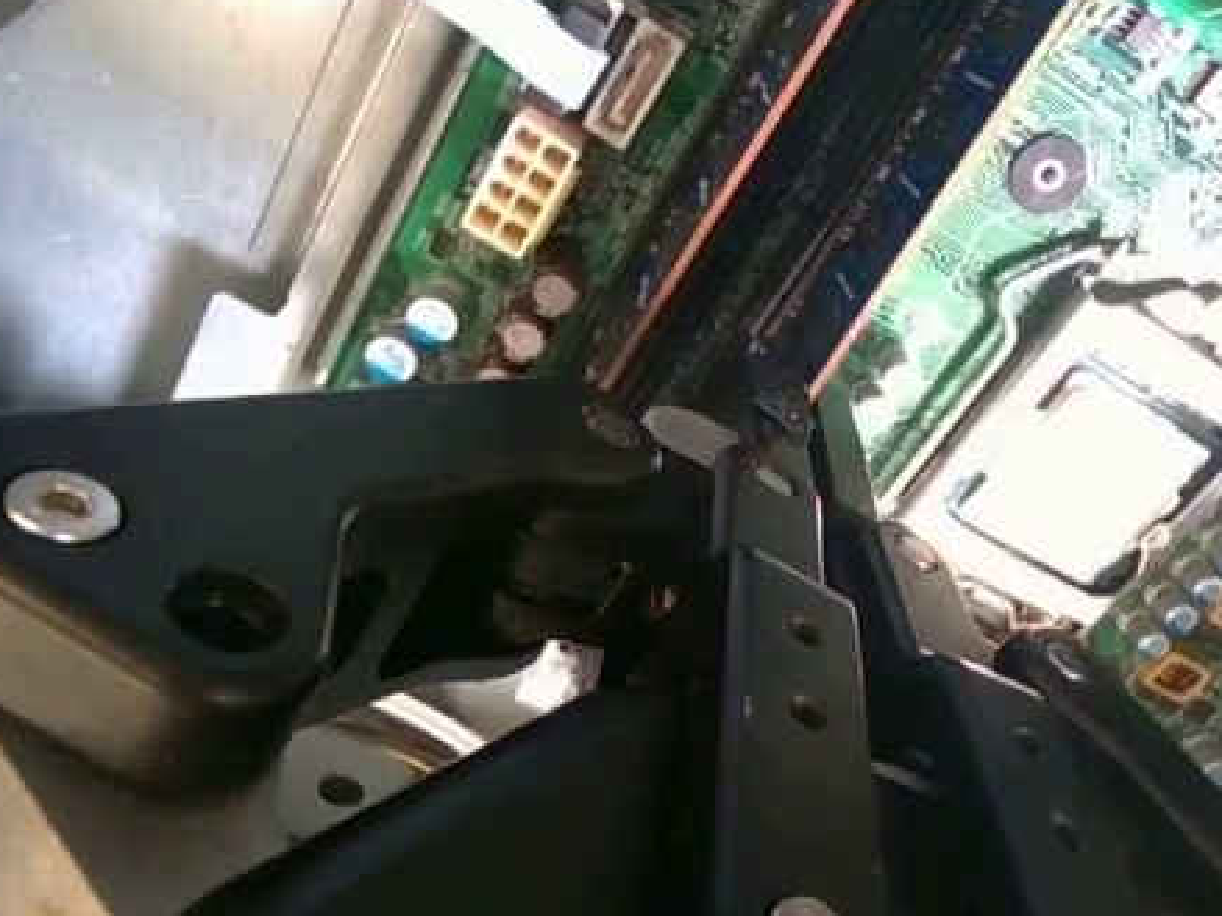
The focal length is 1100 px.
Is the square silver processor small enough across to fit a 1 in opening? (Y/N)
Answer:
N
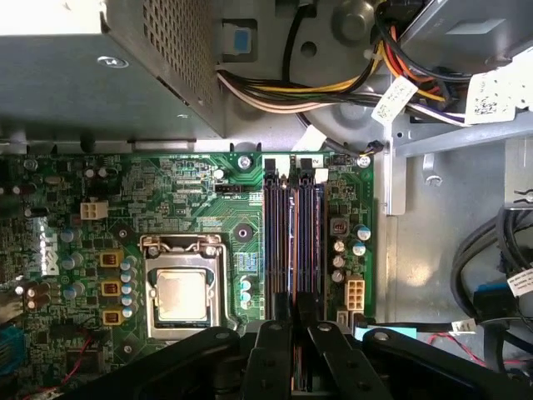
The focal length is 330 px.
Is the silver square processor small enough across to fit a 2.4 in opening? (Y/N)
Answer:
Y
